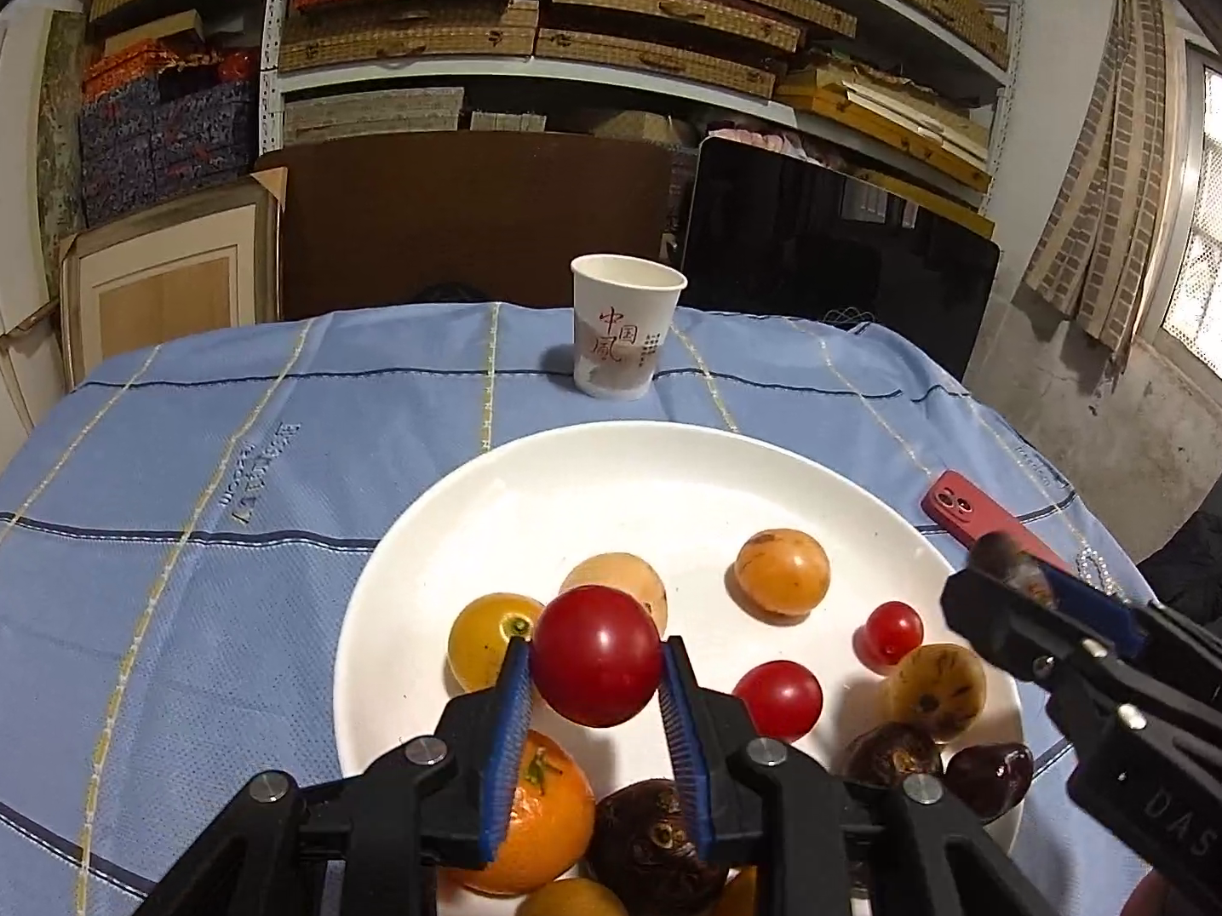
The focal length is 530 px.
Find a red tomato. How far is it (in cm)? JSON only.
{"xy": [598, 655], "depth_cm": 10.8}
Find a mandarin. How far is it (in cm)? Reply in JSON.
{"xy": [547, 820], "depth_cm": 10.8}
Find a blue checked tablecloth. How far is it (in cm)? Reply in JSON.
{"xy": [176, 492], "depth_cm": 22.2}
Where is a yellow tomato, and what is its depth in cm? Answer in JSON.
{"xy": [487, 641], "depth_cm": 14.7}
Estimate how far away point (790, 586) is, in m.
0.197
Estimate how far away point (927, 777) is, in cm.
6.4
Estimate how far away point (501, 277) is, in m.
1.011
